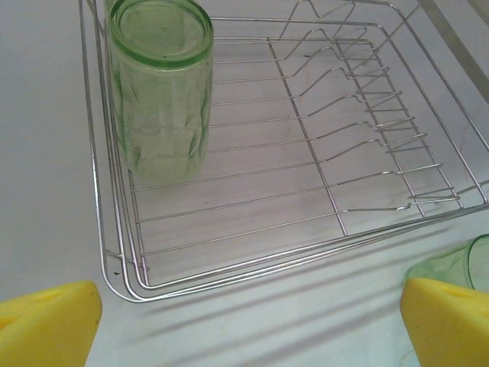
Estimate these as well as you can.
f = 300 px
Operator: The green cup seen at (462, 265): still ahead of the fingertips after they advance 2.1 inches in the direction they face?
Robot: Yep
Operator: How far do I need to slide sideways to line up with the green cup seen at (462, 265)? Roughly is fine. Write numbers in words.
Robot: Right: seven inches
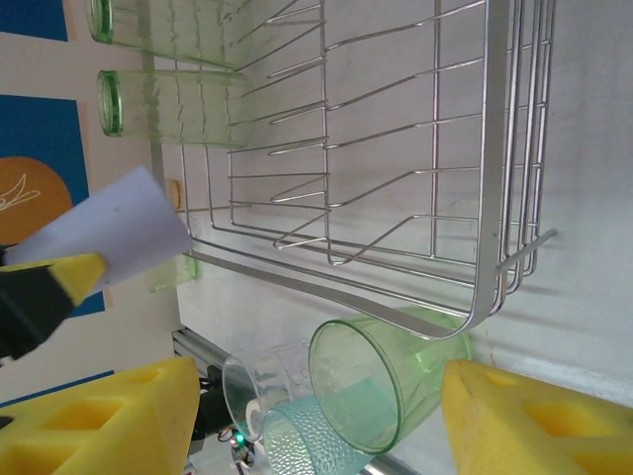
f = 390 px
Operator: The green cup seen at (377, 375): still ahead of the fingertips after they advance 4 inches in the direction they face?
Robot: Yep
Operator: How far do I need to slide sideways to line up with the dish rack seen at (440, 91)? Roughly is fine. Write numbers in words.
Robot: Right: three inches
